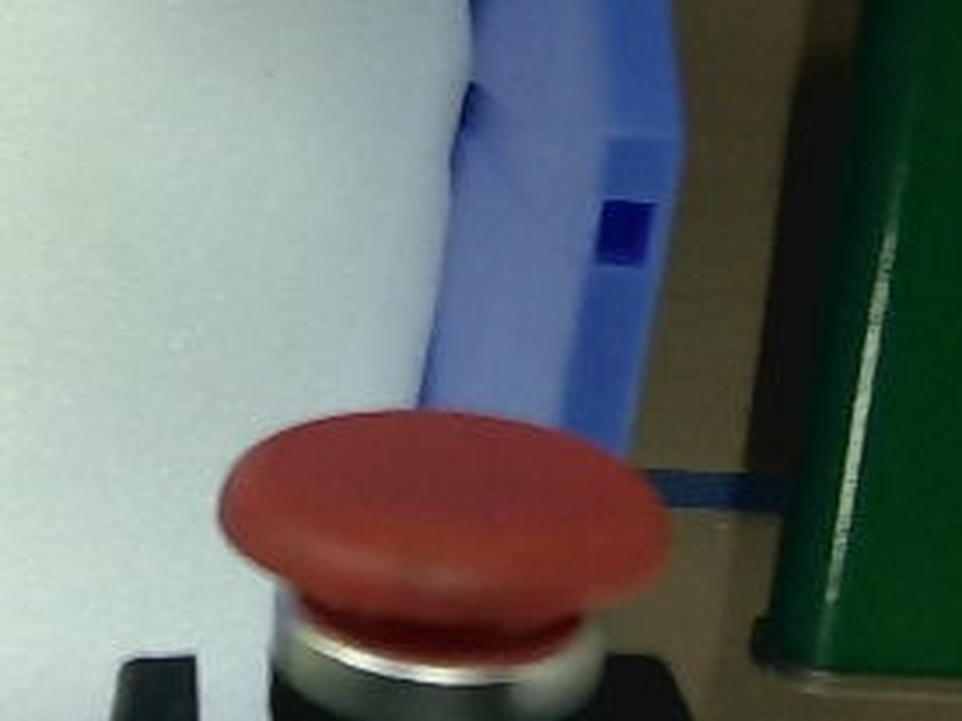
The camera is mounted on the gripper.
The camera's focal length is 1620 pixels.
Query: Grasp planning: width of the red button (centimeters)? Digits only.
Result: 4.0
